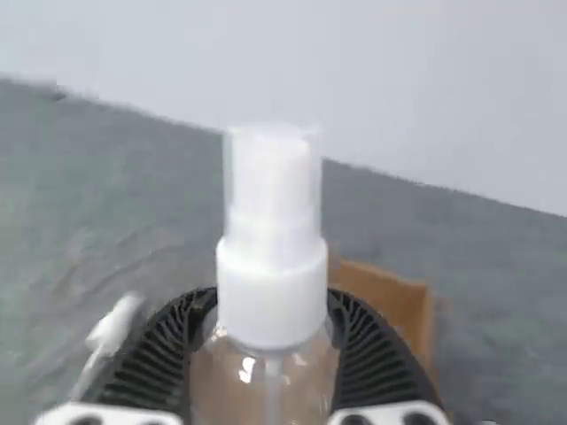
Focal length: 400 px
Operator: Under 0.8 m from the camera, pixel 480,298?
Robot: Yes
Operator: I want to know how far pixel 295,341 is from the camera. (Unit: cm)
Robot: 10 cm
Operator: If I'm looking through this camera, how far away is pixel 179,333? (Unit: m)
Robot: 0.10 m
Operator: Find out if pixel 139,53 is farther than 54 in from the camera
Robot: No
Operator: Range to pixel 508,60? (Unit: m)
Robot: 0.43 m
